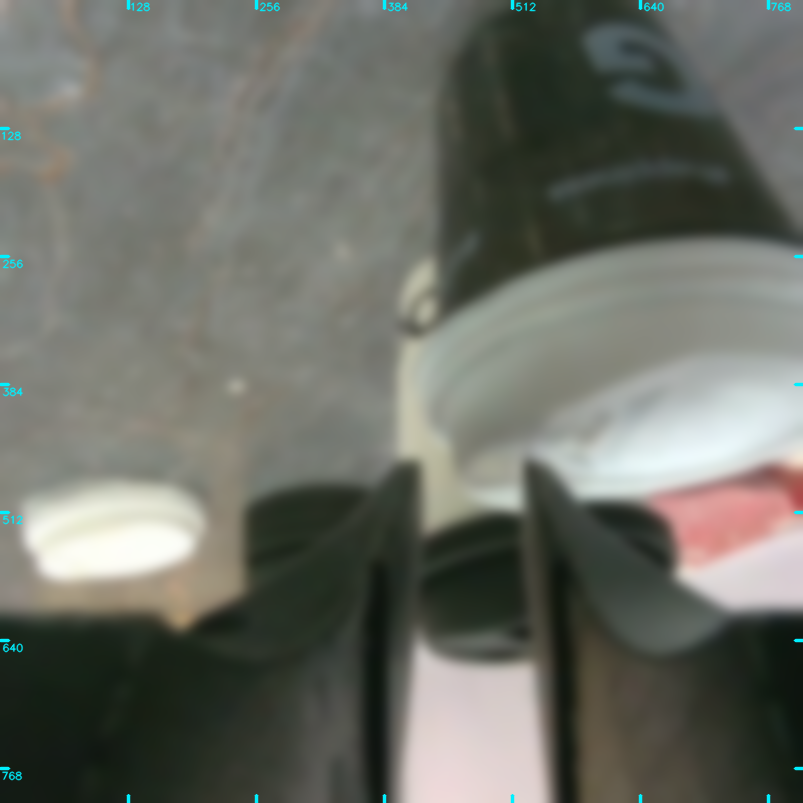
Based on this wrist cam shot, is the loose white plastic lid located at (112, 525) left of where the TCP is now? yes
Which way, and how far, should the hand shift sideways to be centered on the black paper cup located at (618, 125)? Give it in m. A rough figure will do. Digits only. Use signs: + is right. 0.03
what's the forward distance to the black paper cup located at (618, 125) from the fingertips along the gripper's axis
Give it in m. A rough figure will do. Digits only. 0.05
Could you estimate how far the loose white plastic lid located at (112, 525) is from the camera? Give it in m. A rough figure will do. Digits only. 0.37
